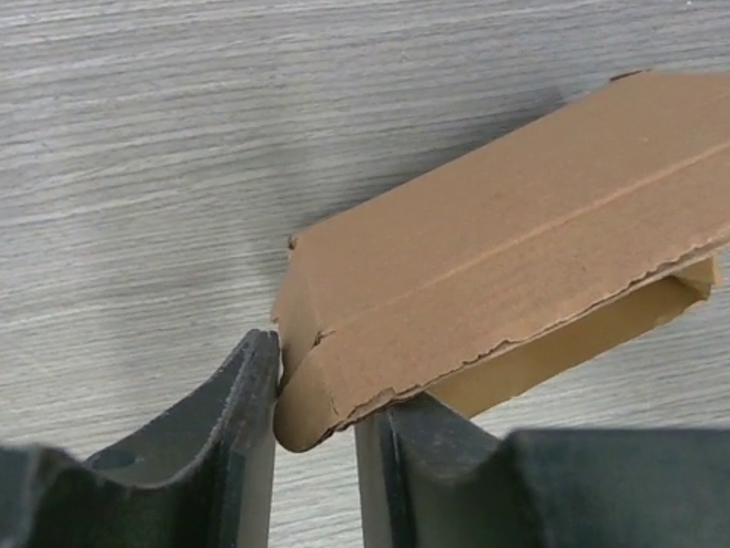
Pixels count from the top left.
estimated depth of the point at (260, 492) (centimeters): 11.4
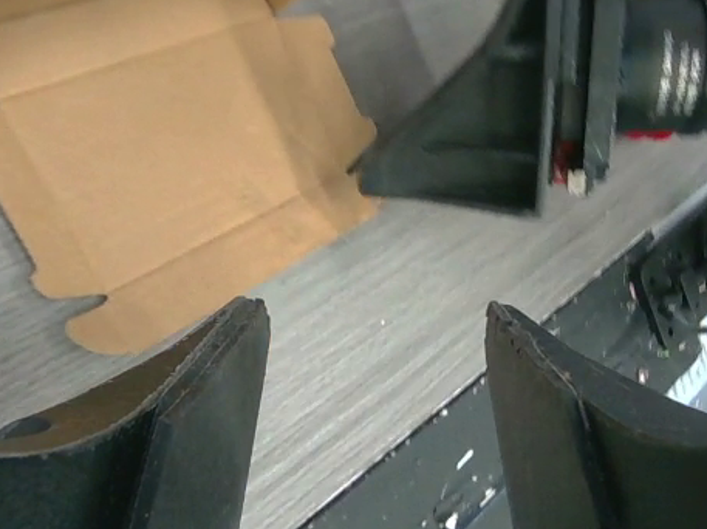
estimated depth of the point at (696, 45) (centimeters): 20.9
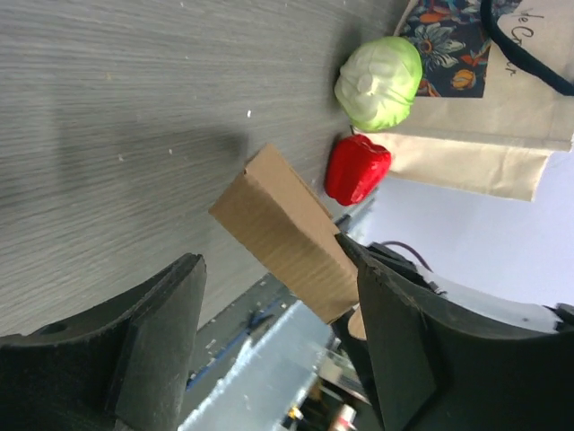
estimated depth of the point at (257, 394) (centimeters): 55.0
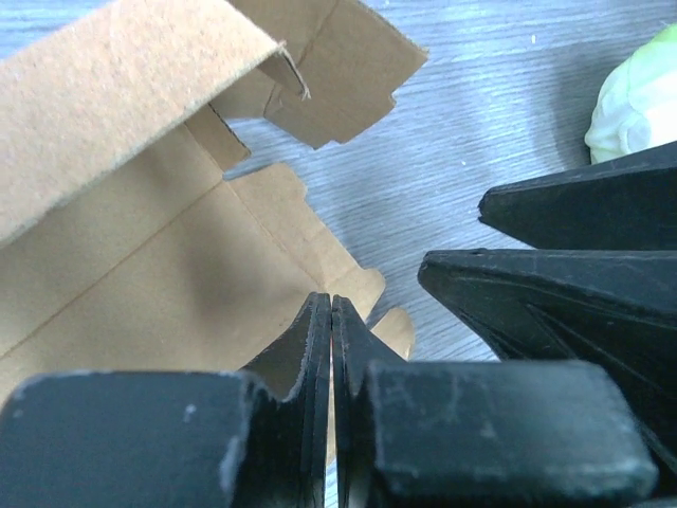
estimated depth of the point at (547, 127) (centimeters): 22.7
